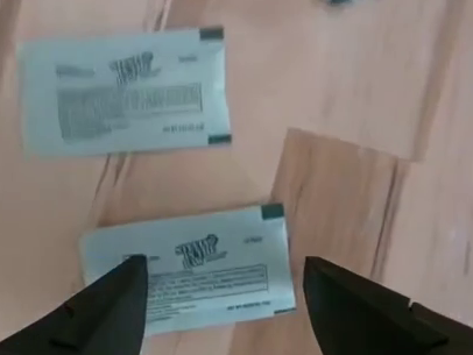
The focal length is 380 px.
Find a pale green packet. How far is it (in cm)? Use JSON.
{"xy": [188, 269], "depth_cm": 10.8}
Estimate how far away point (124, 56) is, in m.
0.11
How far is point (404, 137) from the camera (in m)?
0.11
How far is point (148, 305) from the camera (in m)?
0.11
